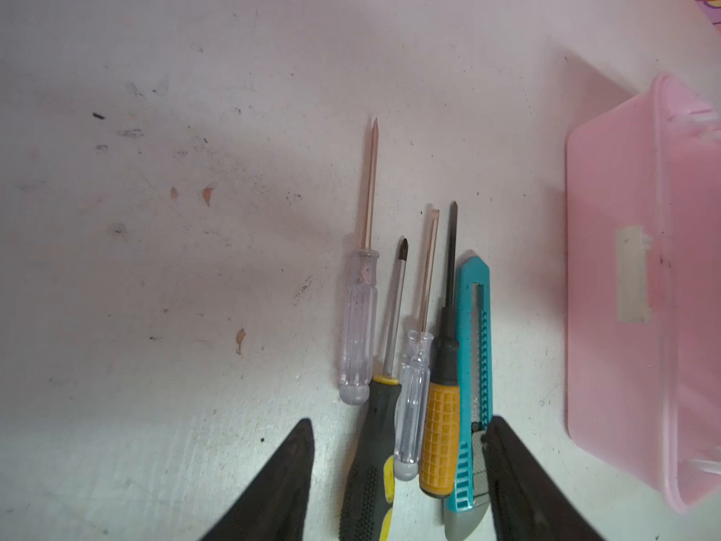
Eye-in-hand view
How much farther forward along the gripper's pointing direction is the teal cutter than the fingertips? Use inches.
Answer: 1.6 inches
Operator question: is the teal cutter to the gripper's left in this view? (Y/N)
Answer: N
